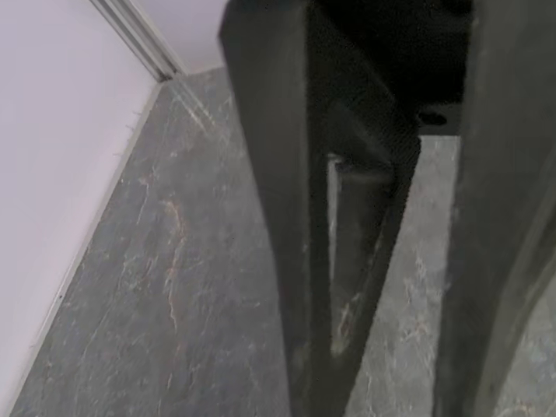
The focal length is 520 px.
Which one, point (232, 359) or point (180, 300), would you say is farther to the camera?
point (180, 300)

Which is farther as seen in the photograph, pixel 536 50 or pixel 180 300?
pixel 180 300

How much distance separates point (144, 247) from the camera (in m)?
0.61

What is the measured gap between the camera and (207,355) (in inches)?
18.92

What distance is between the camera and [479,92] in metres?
0.08

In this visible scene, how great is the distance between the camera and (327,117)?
0.337 feet

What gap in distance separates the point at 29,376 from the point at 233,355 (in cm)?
26.4

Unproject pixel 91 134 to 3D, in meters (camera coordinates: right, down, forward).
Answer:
(-0.248, -0.092, 0.745)

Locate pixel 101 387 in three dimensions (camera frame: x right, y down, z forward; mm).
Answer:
(-170, 165, 526)

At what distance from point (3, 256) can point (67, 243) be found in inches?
3.01

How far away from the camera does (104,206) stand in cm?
69.9

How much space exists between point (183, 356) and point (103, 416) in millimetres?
93

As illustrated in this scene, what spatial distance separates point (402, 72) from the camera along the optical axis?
0.391ft

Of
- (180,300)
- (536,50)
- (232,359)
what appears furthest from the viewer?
(180,300)

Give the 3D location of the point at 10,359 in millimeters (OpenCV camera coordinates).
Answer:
(-294, 159, 608)

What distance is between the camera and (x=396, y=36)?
0.10 m

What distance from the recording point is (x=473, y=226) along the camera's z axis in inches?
3.08

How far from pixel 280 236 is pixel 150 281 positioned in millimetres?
501

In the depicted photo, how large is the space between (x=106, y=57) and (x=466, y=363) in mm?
785

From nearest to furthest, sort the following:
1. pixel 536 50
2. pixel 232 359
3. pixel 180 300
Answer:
1. pixel 536 50
2. pixel 232 359
3. pixel 180 300

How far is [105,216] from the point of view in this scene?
2.254ft

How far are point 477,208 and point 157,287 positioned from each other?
1.697ft
